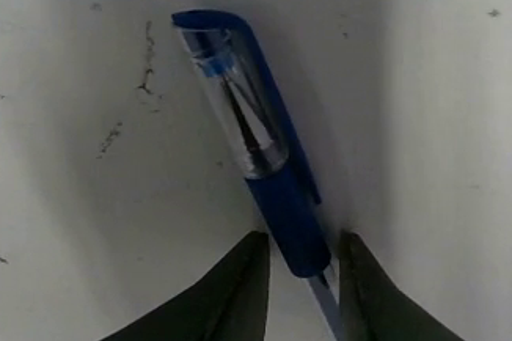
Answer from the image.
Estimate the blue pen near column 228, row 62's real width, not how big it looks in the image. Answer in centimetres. 1.3
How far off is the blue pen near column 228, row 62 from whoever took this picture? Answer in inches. 4.3
